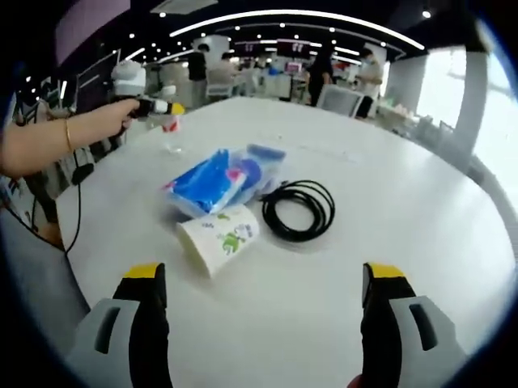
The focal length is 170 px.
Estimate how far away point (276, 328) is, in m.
0.14
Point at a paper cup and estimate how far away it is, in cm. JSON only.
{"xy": [213, 238], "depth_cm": 15.6}
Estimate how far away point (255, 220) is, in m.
0.20
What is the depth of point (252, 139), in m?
0.47
